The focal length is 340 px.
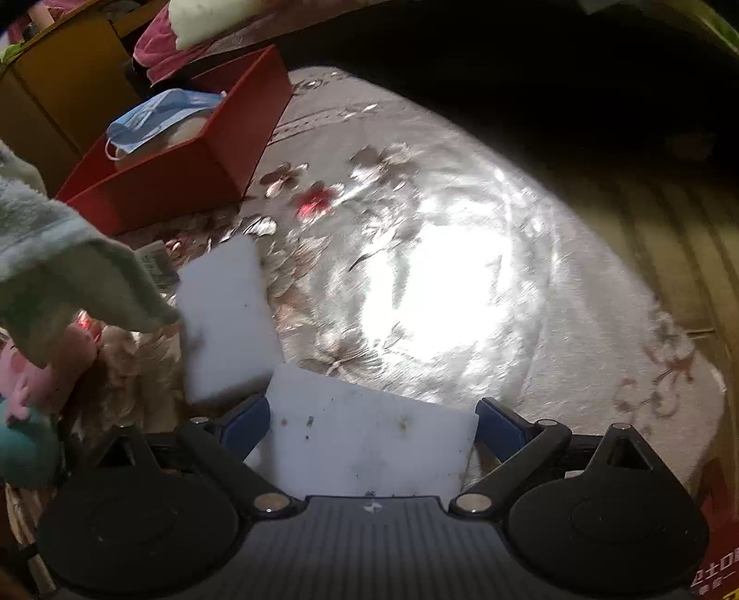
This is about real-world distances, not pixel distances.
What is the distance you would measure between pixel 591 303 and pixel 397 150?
0.559 ft

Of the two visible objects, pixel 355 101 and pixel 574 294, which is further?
pixel 355 101

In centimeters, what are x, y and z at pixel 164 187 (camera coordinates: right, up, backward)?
(-16.9, 10.8, -22.9)

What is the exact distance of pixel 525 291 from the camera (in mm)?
171

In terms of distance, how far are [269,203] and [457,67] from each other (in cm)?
39.1

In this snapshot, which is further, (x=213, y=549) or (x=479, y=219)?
(x=479, y=219)

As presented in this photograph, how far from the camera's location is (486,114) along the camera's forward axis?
48.8 centimetres

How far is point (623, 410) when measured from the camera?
5.38 inches

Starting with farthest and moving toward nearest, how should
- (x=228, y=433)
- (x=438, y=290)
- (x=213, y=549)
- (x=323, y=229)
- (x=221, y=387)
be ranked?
(x=323, y=229), (x=438, y=290), (x=221, y=387), (x=228, y=433), (x=213, y=549)

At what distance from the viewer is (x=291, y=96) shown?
1.040ft

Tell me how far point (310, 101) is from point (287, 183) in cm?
13.6

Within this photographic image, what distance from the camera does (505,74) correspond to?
39.7cm

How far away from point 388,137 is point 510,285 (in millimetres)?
155

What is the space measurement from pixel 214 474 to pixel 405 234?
16.9 cm

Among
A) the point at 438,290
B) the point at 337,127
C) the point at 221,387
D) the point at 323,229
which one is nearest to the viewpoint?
the point at 221,387

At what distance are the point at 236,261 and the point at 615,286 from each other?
0.23 metres

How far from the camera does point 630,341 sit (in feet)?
0.49

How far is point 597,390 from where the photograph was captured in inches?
5.66

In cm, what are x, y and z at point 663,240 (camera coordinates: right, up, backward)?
(50.4, 13.9, -42.6)

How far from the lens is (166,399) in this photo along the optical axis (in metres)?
0.19

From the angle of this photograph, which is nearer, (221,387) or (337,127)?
(221,387)

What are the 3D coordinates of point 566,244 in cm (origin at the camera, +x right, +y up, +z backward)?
(11.5, 4.5, -17.7)

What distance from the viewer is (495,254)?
0.18 metres
